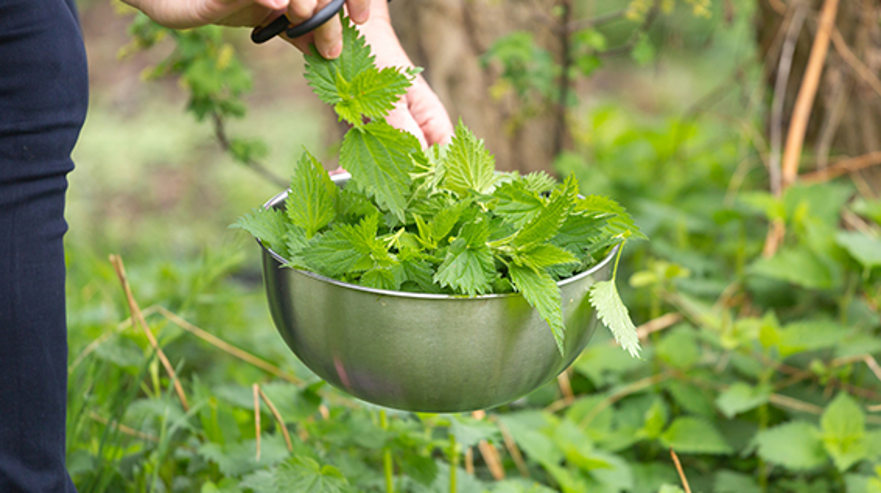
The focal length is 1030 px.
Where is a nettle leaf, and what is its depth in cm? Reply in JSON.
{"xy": [380, 164], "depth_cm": 64.7}
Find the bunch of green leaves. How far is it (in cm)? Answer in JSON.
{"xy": [438, 209], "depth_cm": 68.3}
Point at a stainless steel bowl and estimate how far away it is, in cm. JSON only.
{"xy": [425, 336], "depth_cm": 61.9}
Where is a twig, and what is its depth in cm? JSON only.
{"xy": [147, 328], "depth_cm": 93.7}
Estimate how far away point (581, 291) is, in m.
0.643
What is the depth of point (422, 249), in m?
0.662
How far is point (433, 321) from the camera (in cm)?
61.4
